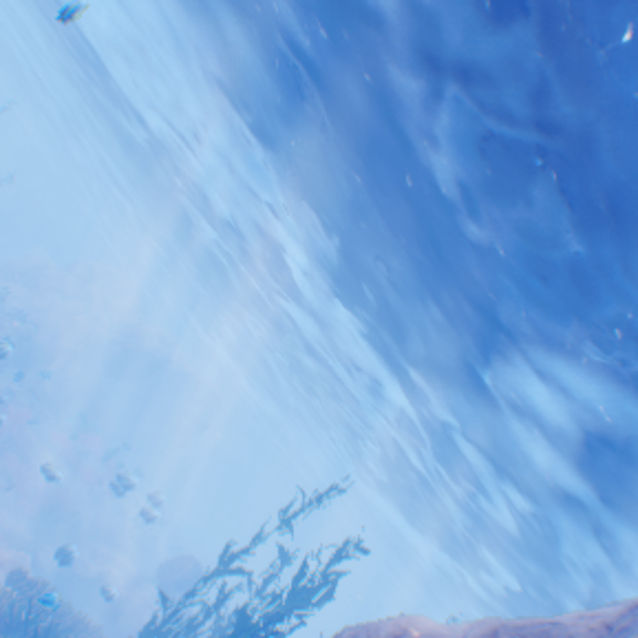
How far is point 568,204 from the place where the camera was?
10.4 meters

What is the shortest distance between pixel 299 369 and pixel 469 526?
11631 mm

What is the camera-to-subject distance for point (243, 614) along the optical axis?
13.9m

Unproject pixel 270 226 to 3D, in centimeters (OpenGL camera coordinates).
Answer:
(-163, 305, -2327)

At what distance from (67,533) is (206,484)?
36786 mm

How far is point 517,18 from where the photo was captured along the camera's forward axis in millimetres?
8885

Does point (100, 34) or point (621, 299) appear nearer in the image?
point (621, 299)

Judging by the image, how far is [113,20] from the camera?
22400 mm

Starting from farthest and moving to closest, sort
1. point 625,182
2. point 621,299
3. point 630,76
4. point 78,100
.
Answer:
point 78,100 → point 621,299 → point 625,182 → point 630,76

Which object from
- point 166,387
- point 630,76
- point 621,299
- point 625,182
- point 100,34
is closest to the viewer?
point 630,76

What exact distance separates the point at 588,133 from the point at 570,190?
1.15 metres

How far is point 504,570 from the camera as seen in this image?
28262 millimetres

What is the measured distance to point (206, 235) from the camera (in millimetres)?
32405

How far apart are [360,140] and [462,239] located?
2.89 m

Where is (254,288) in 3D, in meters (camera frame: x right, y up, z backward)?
(-2.89, 1.36, -31.42)

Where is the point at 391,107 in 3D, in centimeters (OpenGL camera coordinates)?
(127, 373, -1254)

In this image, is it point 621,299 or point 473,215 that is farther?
point 473,215

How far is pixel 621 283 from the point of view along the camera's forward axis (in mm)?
10655

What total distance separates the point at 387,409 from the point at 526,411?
10.4m

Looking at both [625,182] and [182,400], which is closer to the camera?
[625,182]

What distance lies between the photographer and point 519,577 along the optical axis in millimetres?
26975

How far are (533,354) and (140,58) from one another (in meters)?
16.0

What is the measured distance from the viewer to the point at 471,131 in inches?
439
